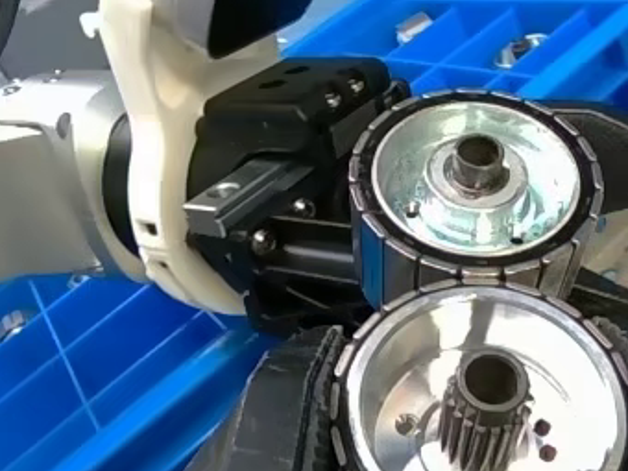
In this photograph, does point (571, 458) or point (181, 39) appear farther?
point (181, 39)

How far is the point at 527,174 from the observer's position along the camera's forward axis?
112 millimetres

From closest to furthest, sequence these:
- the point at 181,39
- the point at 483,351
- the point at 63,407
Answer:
the point at 483,351
the point at 181,39
the point at 63,407

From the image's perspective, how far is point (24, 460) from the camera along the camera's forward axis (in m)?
0.269

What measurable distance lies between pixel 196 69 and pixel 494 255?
0.094m

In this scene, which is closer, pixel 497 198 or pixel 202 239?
pixel 497 198

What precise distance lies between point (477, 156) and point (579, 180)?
0.056 ft

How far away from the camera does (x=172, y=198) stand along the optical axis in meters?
0.172

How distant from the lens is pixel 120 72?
165mm

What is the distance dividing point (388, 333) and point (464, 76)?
0.298m

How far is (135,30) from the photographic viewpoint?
0.514ft

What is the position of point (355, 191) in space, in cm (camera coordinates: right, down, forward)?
(0.7, -0.7, 11.7)

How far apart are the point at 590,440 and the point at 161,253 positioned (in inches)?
4.64

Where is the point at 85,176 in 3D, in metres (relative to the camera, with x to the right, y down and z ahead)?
(-0.060, -0.015, 0.199)

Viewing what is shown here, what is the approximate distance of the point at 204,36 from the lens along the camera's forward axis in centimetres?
15.1

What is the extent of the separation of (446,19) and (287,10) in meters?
0.292

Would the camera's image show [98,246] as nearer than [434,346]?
No

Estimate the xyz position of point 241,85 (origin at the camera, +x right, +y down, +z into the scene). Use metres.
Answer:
(-0.017, -0.036, 0.180)

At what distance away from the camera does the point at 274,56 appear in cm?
19.0

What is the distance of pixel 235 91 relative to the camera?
17.6 centimetres

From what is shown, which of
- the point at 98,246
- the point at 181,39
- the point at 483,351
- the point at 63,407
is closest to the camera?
the point at 483,351

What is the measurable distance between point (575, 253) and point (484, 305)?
24 millimetres

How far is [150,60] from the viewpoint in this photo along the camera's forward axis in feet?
0.528
